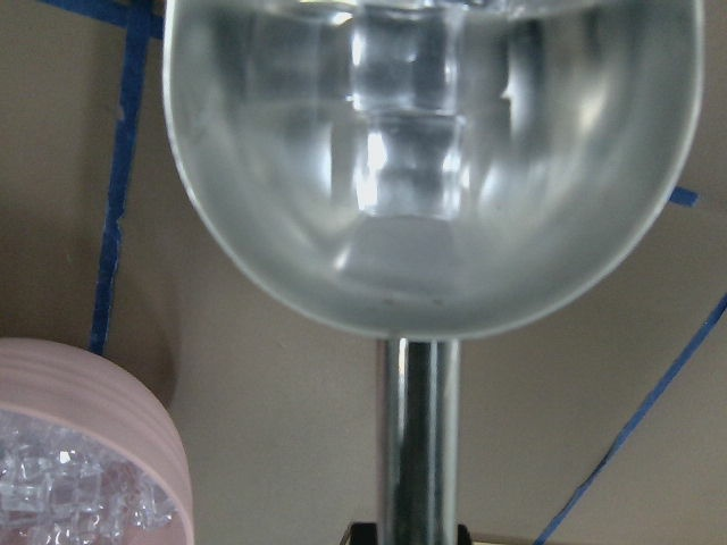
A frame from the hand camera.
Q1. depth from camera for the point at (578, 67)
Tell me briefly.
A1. Depth: 159mm.

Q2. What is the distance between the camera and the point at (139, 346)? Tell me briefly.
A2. Close to 326mm.

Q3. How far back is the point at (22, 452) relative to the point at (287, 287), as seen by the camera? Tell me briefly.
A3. About 144mm.

